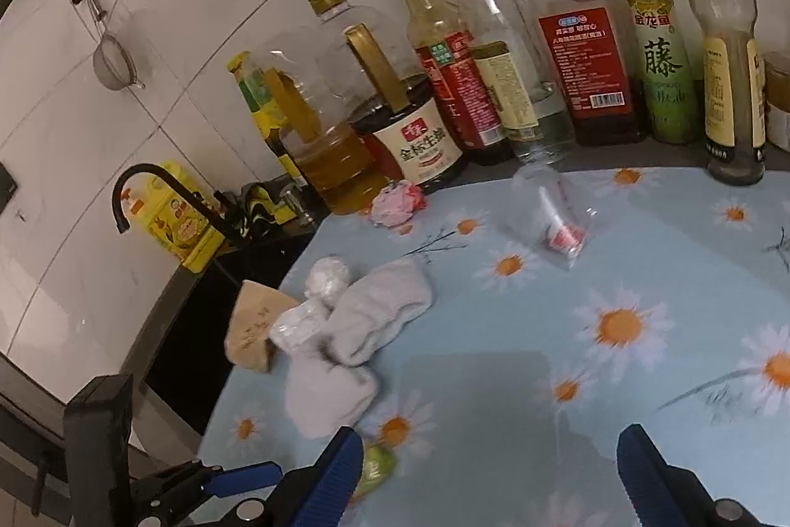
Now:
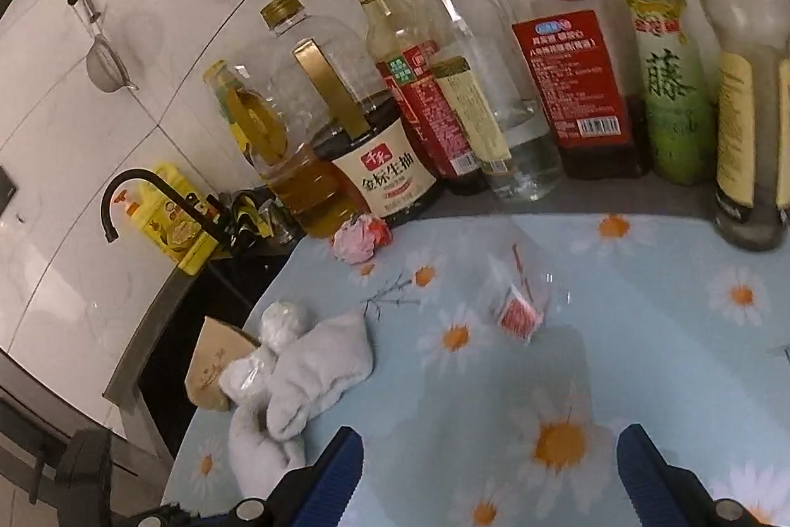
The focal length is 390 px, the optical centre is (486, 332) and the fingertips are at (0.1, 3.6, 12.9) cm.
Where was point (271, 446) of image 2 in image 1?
[343, 370]
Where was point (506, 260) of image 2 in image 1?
[554, 193]
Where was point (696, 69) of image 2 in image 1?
[682, 52]
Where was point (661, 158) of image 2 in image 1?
[658, 123]
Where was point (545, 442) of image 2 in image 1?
[606, 326]
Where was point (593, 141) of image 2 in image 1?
[602, 112]
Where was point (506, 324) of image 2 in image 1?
[557, 244]
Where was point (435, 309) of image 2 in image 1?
[483, 249]
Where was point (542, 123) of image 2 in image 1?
[559, 100]
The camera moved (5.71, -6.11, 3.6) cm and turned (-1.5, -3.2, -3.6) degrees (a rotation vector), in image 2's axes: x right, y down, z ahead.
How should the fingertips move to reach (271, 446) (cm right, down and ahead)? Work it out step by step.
Match in image 1: (343, 370)
Lens distortion: too large to triangulate
Estimated depth ~ 21.7 cm
Right of the camera ~ -13.9 cm
Down from the camera ~ 7.4 cm
From the fingertips = (right, down, depth) - fingertips = (-13.9, 7.4, 21.7) - (0.1, 3.6, 12.9) = (-14.0, 3.8, 8.8) cm
Between the fingers? no
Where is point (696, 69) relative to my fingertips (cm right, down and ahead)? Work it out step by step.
Match in image 1: (682, 52)
Lens distortion: too large to triangulate
Estimated depth ~ 18.0 cm
Right of the camera ~ 13.6 cm
Down from the camera ~ -17.0 cm
From the fingertips = (right, down, depth) - fingertips = (13.6, -17.0, 18.0) - (0.1, 3.6, 12.9) = (13.5, -20.6, 5.1) cm
Between the fingers? no
